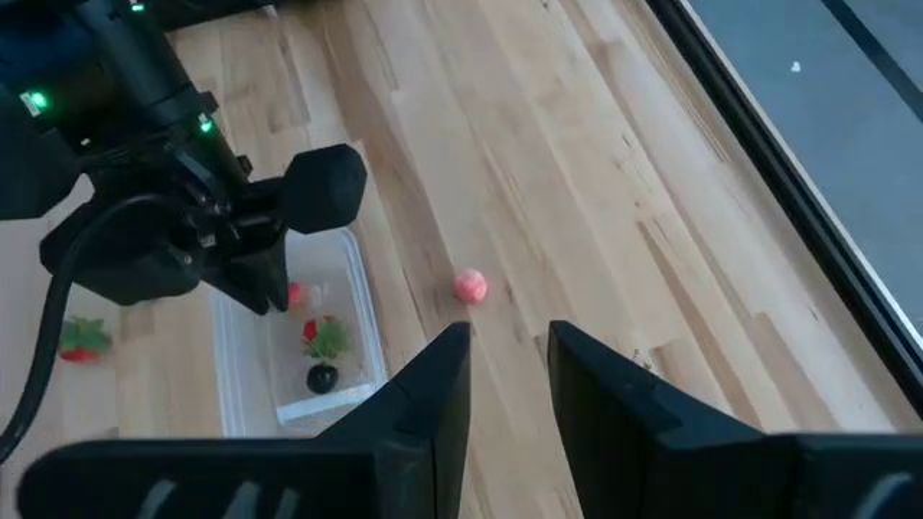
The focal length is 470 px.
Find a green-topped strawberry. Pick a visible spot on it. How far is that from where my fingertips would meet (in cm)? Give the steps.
Where the fingertips would meet: at (515, 342), depth ≈ 10.9 cm
Green-topped strawberry: at (84, 343), depth ≈ 39.7 cm
Ahead = object depth - fingertip depth = 39.7 - 10.9 = 28.8 cm
Right of the fingertips ≈ -34.0 cm
Down from the fingertips ≈ 5.1 cm
Total distance = √(ahead² + right² + down²) = √(28.8² + (-34.0)² + 5.1²) = 44.8 cm
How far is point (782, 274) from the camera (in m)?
0.429
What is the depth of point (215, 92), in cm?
51.3
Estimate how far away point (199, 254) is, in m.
0.240
